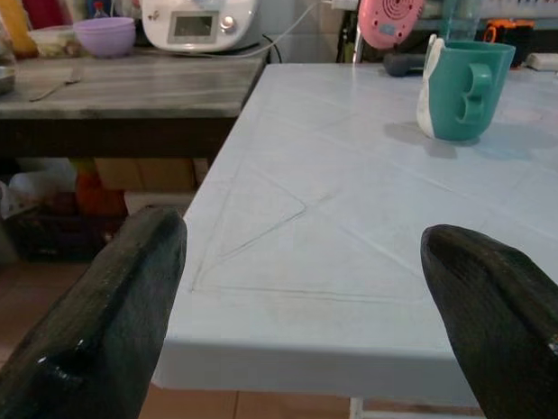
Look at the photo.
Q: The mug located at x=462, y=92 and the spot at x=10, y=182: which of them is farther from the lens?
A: The spot at x=10, y=182
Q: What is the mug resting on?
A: The mug is on the white table.
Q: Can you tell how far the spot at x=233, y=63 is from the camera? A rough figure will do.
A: Approximately 82 centimeters
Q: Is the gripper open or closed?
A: The gripper is open.
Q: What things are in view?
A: A white table, a teal and white mug, a purple bowl, a white device with a display, a pink object with a round grille, a grey countertop and two dark gripper fingers are in view.
